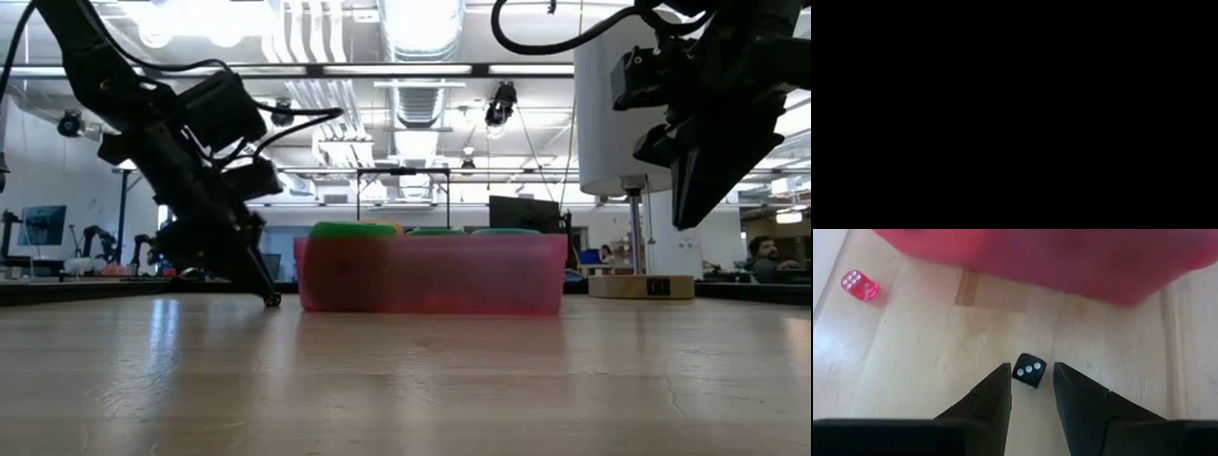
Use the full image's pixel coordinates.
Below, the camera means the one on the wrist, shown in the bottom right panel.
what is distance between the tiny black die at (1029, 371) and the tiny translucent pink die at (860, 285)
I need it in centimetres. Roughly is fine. About 11 cm, straight-line.
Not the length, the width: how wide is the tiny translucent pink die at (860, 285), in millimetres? My estimate is 14 mm.
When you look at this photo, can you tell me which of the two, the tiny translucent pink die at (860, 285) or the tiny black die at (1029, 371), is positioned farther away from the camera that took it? It's the tiny translucent pink die.
